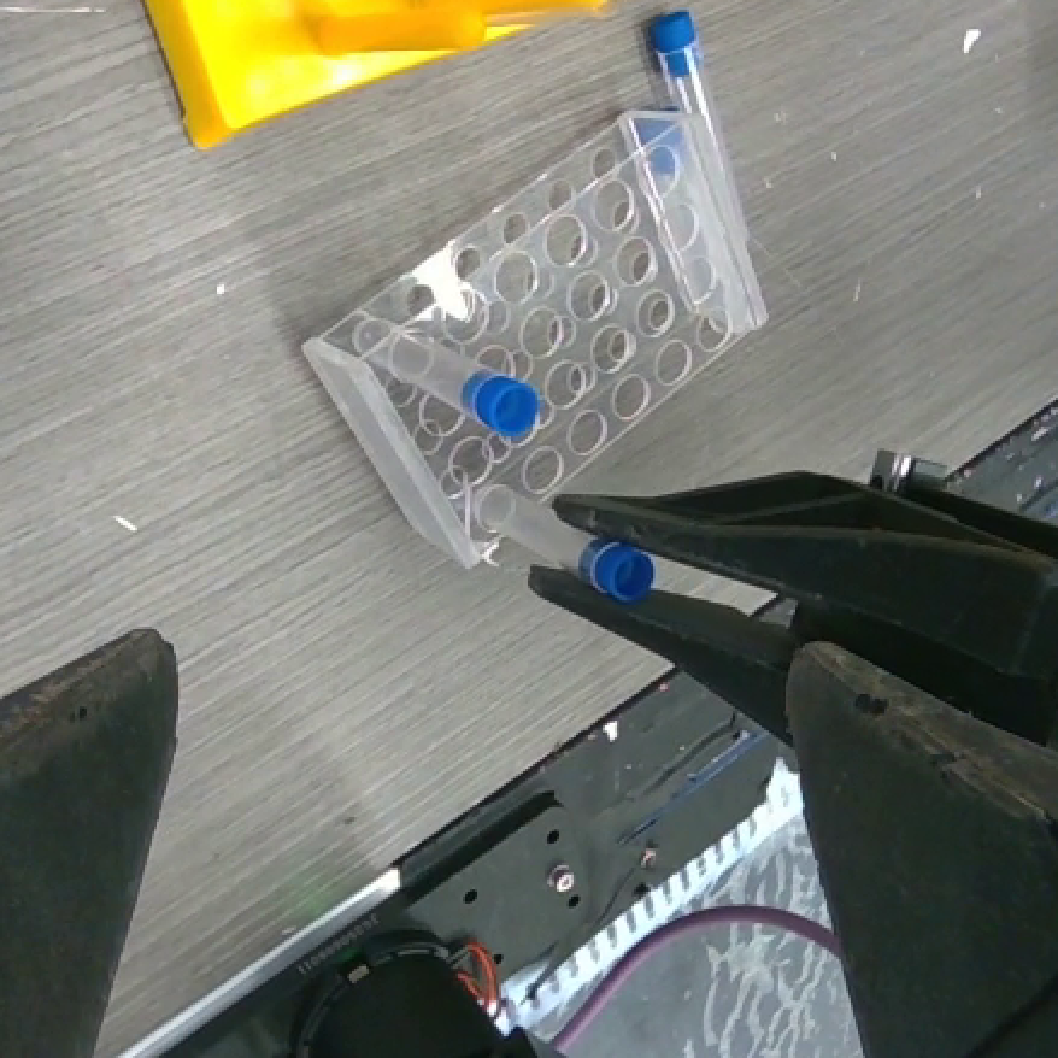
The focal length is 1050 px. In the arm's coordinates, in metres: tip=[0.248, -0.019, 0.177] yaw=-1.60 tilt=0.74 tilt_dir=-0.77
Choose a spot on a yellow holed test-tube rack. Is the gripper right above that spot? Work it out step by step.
Yellow holed test-tube rack: at (295, 18)
Going straight down, the gripper lands at: (163, 410)
Error right in the picture: about 0.037 m
Error up in the picture: about 0.097 m
Picture right, in the arm's axes = (cos(yaw), sin(yaw)) = (cos(-1.60), sin(-1.60)) = (-0.029, -1.000)
Picture up, in the arm's axes = (-sin(yaw), cos(yaw)) = (1.000, -0.029)
Move = error right * picture right + error up * picture up = 0.037 * (-0.029, -1.000) + 0.097 * (1.000, -0.029) = (0.096, -0.040) m
Target = tip + move = (0.248, -0.019) + (0.096, -0.040) = (0.344, -0.059) m
Length of the move = sqrt(0.096^2 + (-0.040)^2) = 0.104 m
Lined up (within 0.02 m)? 0.104 >= 0.02, so no
